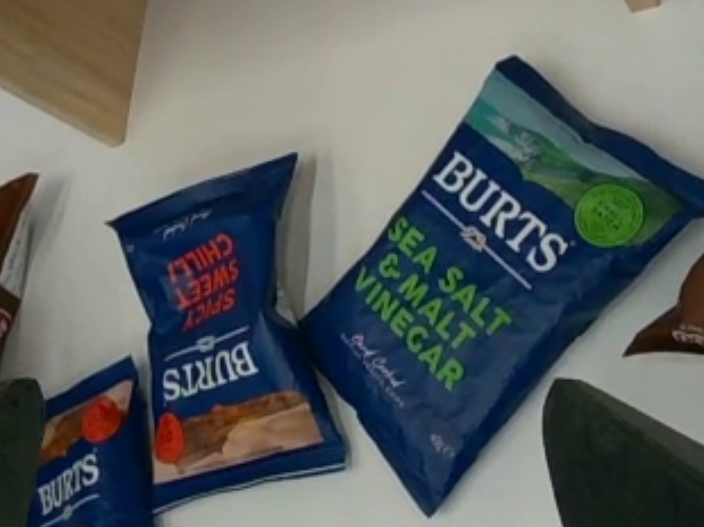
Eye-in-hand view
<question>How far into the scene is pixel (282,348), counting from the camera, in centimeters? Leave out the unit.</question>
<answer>47.9</answer>
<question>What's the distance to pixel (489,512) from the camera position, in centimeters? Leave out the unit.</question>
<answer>42.4</answer>
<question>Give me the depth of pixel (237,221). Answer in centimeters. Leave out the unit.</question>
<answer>51.1</answer>
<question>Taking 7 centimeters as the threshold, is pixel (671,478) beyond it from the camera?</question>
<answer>yes</answer>
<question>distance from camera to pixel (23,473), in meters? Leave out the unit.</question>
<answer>0.137</answer>
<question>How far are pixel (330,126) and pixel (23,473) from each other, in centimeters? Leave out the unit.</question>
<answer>43.1</answer>
